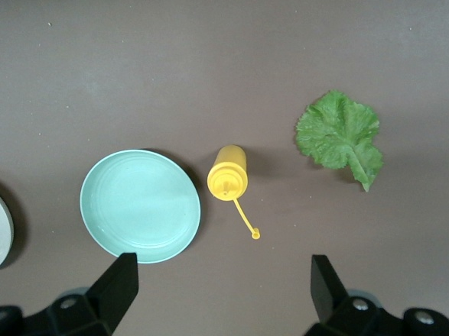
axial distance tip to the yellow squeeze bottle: 17.4cm
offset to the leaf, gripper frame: 15.5cm to the right / 6.5cm up / 30.4cm forward
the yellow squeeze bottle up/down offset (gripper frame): 1.3cm up
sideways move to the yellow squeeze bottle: 1.0cm to the left
